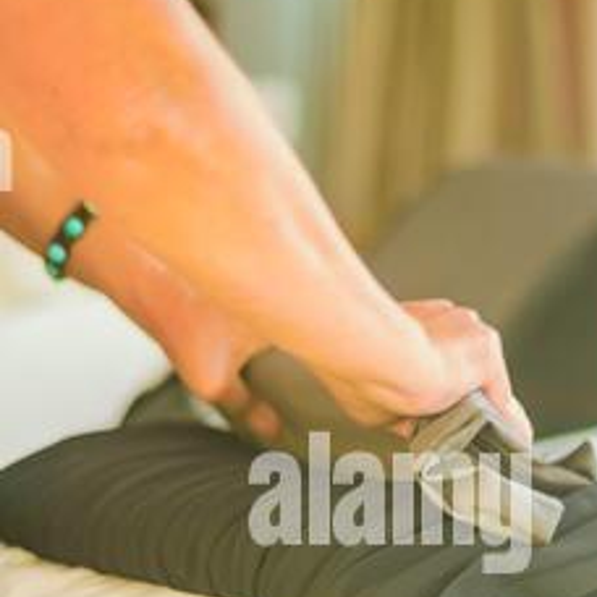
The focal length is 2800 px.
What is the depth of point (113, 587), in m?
1.69
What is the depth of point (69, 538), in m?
1.72
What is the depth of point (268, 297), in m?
1.53
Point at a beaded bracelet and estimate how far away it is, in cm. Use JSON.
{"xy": [66, 239], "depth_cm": 182.6}
